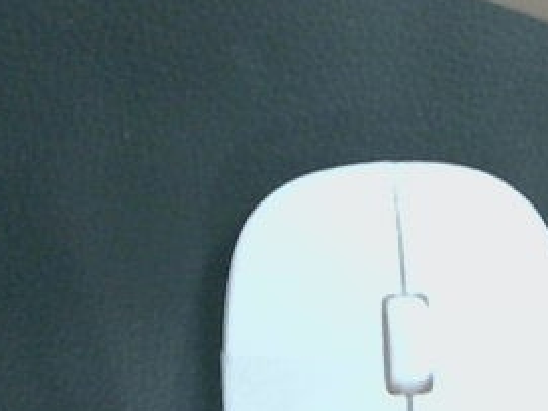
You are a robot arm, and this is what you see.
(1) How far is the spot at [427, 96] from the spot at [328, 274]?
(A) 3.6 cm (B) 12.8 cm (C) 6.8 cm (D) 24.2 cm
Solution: A
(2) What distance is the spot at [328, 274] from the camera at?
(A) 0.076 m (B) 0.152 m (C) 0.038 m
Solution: B
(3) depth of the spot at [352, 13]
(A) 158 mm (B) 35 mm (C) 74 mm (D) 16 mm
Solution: A
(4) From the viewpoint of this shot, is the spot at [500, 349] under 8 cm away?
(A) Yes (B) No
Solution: B
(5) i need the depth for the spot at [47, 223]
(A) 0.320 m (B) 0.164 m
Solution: B
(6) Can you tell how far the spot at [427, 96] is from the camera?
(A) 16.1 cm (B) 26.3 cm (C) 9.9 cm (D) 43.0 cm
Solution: A
